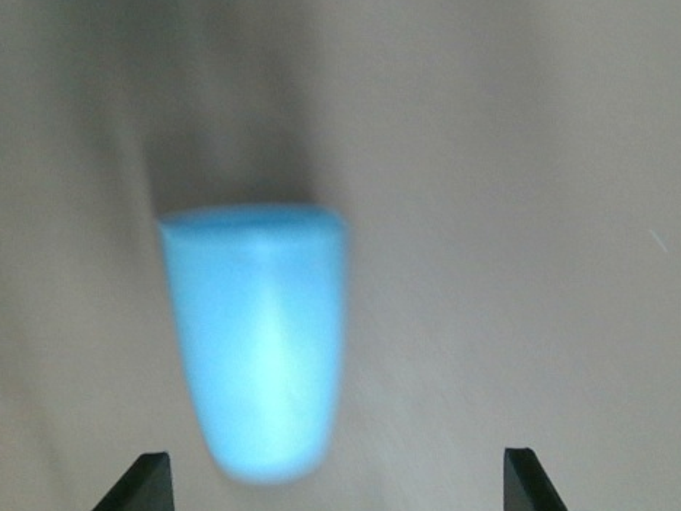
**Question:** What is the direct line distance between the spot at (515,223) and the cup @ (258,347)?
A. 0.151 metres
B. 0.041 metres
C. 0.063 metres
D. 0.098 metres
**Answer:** A

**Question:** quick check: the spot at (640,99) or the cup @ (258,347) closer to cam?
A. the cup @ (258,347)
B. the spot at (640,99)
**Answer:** A

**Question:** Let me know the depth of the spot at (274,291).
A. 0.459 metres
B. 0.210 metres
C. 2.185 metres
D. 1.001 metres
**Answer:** B

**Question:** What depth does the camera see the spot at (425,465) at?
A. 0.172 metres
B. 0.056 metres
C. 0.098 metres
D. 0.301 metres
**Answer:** D

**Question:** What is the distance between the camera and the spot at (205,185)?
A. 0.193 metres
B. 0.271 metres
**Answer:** B

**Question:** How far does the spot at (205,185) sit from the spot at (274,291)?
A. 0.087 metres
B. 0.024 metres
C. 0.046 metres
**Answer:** A

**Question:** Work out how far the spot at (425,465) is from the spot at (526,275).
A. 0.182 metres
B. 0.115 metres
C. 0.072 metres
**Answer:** B

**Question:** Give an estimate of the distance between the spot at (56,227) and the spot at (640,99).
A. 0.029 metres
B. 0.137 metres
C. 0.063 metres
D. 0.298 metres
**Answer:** D

